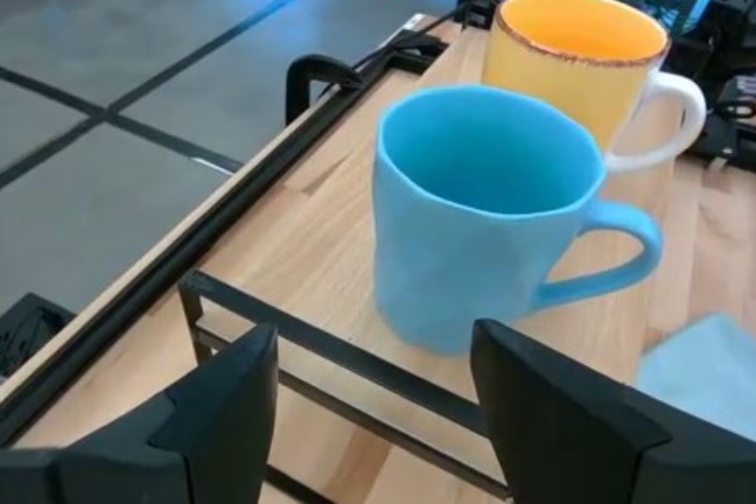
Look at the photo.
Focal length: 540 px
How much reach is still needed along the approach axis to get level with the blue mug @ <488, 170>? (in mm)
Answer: around 147 millimetres
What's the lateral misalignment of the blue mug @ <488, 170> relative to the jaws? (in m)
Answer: 0.065 metres right
